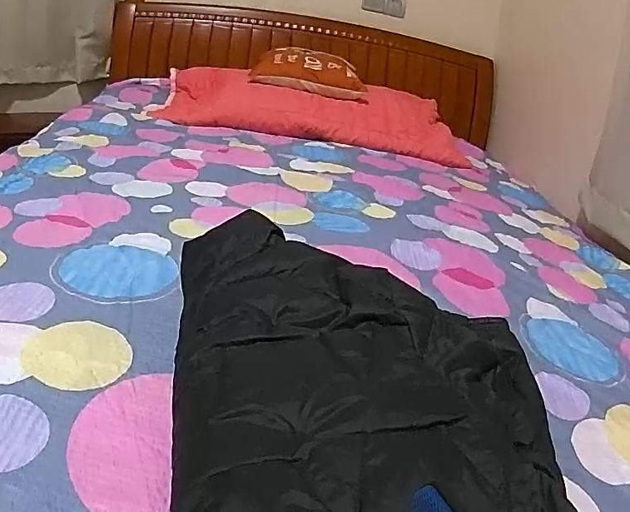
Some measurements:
Locate the small orange cushion with one point. x=308, y=62
closer one? the point at x=201, y=177 / the wooden headboard seen at x=371, y=42 The point at x=201, y=177
Where in the image do you see a red pillow, and how far from the camera (in millimeters)? x=312, y=112, 1475 millimeters
Point to the black padded jacket. x=337, y=410
